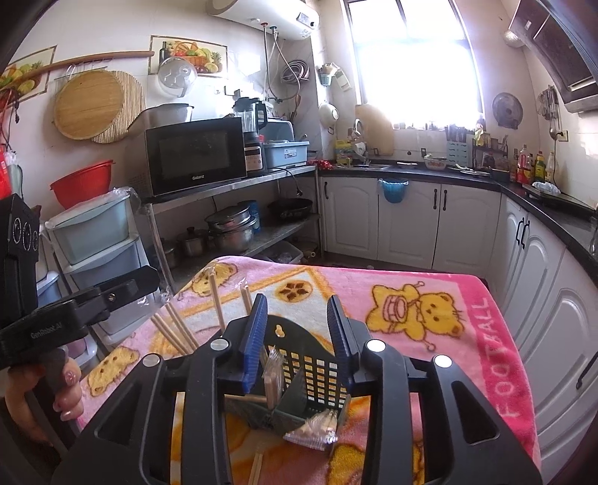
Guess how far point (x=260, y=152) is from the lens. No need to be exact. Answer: 1.10 meters or so.
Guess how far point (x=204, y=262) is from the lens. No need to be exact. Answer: 1.06 meters or so.
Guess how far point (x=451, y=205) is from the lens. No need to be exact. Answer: 1.14 meters or so.
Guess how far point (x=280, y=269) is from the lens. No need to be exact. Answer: 0.65 meters or so.
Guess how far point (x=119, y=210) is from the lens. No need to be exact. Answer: 0.61 meters or so.
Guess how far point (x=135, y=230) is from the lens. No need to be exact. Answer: 0.72 meters or so.
